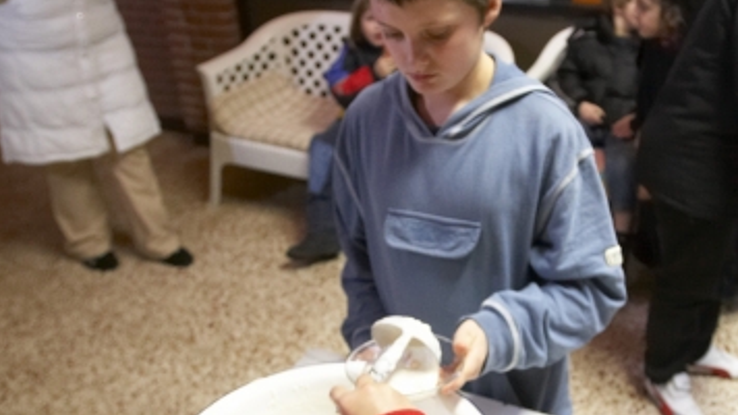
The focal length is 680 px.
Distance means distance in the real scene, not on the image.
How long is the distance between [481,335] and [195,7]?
257 centimetres

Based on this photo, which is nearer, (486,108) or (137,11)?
(486,108)

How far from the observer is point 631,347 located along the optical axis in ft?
6.51

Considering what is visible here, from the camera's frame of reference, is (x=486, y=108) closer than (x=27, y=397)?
Yes

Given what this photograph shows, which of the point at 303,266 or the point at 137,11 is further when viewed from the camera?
the point at 137,11

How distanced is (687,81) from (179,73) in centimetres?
233

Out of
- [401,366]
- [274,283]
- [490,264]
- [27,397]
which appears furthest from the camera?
[274,283]

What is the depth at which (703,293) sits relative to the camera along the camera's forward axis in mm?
1617

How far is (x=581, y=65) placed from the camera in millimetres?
2134

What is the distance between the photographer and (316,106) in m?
2.68

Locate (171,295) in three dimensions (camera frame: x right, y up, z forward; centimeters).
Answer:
(-66, -29, 230)

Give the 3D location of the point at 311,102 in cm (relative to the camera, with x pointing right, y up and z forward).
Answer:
(-23, 43, 273)

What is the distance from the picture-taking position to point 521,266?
0.86 m

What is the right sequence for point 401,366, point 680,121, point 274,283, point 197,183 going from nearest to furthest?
point 401,366 < point 680,121 < point 274,283 < point 197,183

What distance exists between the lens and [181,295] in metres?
2.30

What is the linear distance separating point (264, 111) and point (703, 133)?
1.66 metres

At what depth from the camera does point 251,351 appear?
6.72 ft

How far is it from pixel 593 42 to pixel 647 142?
2.20ft

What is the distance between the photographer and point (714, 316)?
5.70 feet

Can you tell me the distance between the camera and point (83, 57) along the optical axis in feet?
6.51

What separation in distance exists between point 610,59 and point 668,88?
663mm

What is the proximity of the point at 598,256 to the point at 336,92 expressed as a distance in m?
1.71

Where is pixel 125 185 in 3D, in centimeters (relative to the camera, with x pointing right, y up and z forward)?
(-81, 8, 228)
